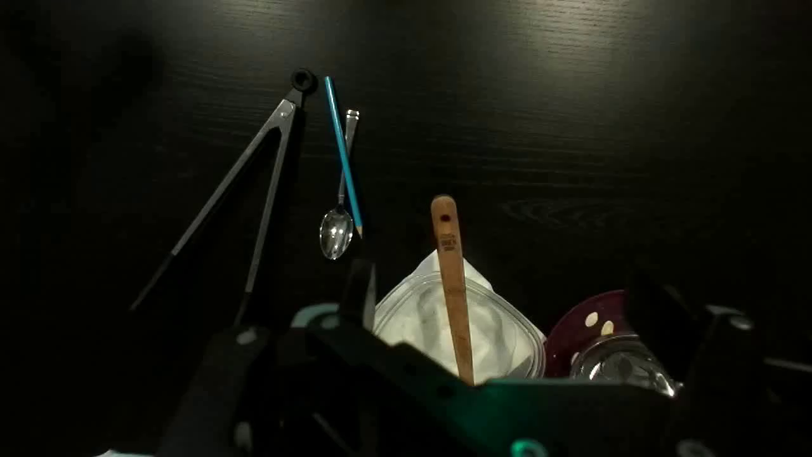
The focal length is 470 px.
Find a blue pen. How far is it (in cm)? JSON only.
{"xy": [328, 81], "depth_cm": 48.8}
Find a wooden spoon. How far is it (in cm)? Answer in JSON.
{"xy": [444, 207], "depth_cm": 40.5}
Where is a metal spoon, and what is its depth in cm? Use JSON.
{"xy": [337, 229], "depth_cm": 52.2}
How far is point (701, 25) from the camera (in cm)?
45.2
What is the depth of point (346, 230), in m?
0.520
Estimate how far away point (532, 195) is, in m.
0.499
